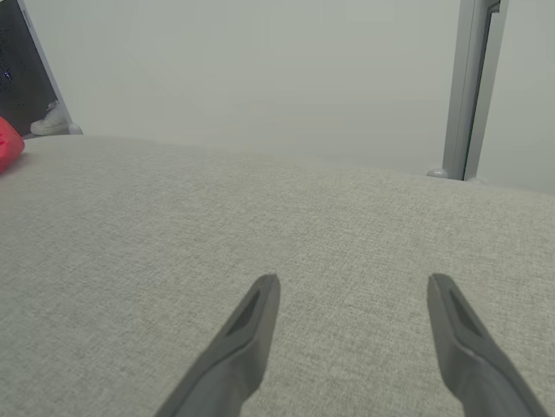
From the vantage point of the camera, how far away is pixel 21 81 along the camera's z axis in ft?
6.258

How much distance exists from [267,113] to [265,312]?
0.685m

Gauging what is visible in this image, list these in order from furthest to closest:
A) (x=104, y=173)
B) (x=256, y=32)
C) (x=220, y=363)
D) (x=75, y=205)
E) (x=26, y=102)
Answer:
(x=26, y=102), (x=256, y=32), (x=104, y=173), (x=75, y=205), (x=220, y=363)

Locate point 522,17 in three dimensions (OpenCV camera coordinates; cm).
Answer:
(30.6, -24.4, 43.6)

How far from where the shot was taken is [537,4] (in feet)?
1.383

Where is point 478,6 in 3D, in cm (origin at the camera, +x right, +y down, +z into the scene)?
(26.6, -27.1, 47.3)

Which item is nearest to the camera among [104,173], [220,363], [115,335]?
[220,363]

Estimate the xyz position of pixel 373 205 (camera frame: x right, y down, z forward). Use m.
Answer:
(0.063, -0.002, 0.239)

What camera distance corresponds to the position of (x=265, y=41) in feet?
2.221

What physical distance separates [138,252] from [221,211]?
57 millimetres

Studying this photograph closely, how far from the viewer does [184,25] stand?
0.759m

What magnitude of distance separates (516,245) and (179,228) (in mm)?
197

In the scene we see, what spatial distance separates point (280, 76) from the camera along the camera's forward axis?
0.690 meters

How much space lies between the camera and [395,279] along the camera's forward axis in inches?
6.56

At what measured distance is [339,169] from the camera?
0.316m

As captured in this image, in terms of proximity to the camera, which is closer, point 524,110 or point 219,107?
point 524,110

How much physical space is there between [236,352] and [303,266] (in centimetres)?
11.1

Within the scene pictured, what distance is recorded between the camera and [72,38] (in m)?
0.950

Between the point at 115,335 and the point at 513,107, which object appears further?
the point at 513,107

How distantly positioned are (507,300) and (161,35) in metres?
0.822

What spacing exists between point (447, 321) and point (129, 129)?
3.338ft

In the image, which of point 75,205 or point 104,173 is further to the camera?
point 104,173

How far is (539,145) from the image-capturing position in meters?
0.476
